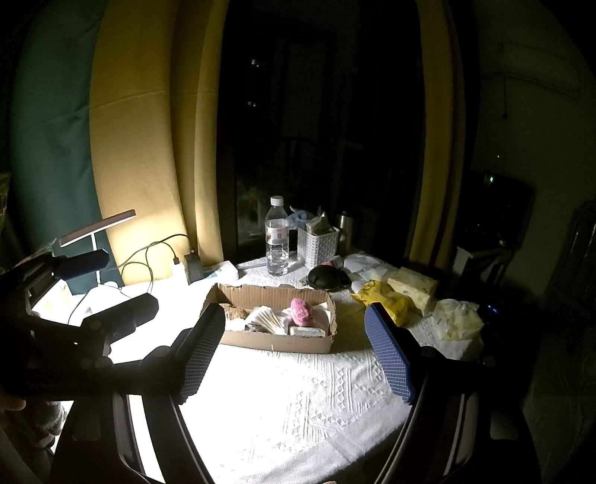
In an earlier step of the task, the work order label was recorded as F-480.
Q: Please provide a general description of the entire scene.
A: A table with a pale patterned cloth stands beside a dark window framed by curtains, and a lamp brightly illuminates its left side. Assorted items rest on the table, including an open cardboard box, a clear plastic bottle and some plastic bags. Dark gripper jaws extend into the foreground, while the right side of the room remains in shadow.
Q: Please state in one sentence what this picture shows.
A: The picture shows a dimly lit room in which a gripper is positioned before a cloth-covered table holding an open box and various other items.
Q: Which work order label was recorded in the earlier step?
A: The recorded work order label was F-480.
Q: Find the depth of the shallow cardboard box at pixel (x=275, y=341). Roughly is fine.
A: About 392 mm.
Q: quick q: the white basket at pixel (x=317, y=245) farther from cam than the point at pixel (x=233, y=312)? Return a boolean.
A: true
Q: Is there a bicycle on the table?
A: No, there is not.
